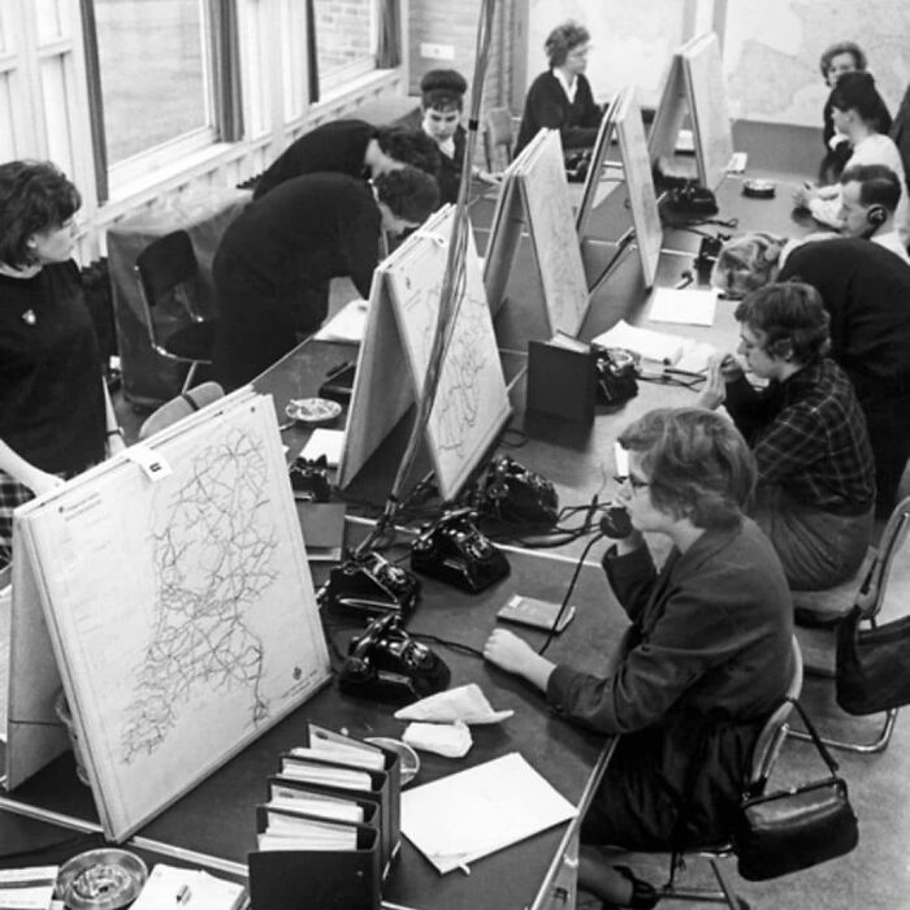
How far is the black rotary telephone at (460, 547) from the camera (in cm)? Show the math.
Edges: (431, 523), (482, 592)
Physical size across the line of sight ≈ 18.8 cm
Size in the image = √((482 − 431)² + (592 − 523)²) = 86 px
Focal length ≈ 1380 px
Distance from the camera = focal length × physical size / size in the image = 1380 × 18.8 / 86 = 301.7 cm
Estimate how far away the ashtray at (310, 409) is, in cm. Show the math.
Edges: (284, 413), (342, 409)
Physical size across the line of sight ≈ 15.7 cm
Size in the image = √((342 − 284)² + (413 − 409)²) = 58 px
Distance from the camera = focal length × physical size / size in the image = 1380 × 15.7 / 58 = 373.6 cm
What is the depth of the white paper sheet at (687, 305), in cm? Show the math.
Edges: (650, 304), (716, 309)
Physical size across the line of sight ≈ 23.5 cm
Size in the image = √((716 − 650)² + (309 − 304)²) = 66 px
Distance from the camera = focal length × physical size / size in the image = 1380 × 23.5 / 66 = 491.4 cm
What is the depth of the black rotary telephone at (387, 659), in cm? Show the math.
Edges: (337, 673), (450, 673)
Physical size across the line of sight ≈ 21.2 cm
Size in the image = 450 − 337 = 113 px
Distance from the camera = focal length × physical size / size in the image = 1380 × 21.2 / 113 = 258.9 cm
